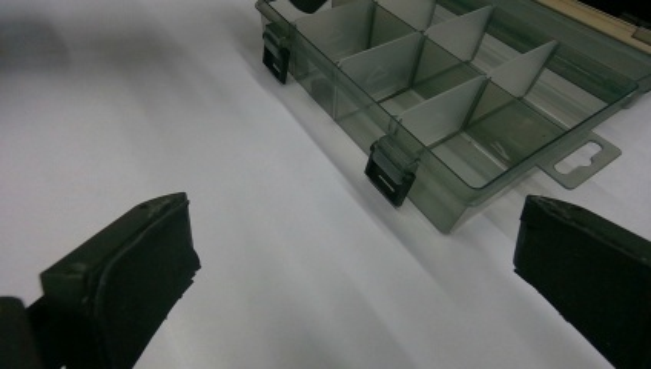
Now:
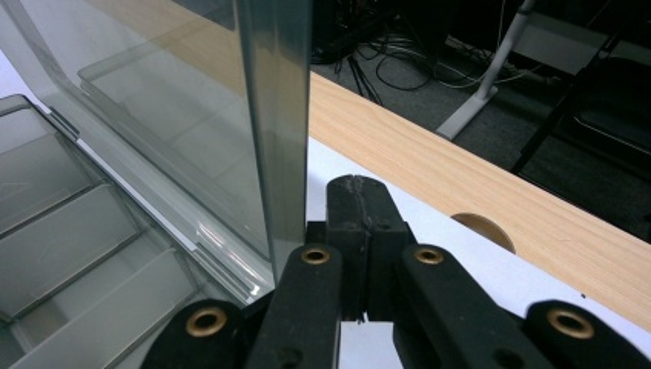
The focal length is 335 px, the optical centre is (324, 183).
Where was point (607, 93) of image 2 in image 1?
out of view
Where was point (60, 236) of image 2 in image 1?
[457, 34]
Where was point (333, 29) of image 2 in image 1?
out of view
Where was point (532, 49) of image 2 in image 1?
out of view
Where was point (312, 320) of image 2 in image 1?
on the gripper
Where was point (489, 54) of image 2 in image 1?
out of view
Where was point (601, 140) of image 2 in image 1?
out of view
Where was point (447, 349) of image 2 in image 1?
on the gripper
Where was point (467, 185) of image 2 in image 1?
out of view
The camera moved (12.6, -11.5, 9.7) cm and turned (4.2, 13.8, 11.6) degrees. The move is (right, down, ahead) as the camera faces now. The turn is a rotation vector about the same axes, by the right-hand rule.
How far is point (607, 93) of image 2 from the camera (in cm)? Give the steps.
In image 1: out of view, so can't triangulate
Depth ≈ 76.8 cm
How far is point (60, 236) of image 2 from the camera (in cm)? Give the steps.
In image 1: (457, 34)
Lens distortion: small
Corrected for the turn = (457, 34) rotated by (-4.2, -13.8, -11.6) degrees = (341, 55)
Shift in x = 341 − 60 = 281 px
Pixels from centre = 341 − 324 = 17 px
Depth = (focal length × move right − pixels from centre × move ahead) ÷ shift = (335 × 12.6 − 17 × 9.7) ÷ 281 = (4221 − 164.9) ÷ 281 = 4056.1 ÷ 281 = 14.4 cm
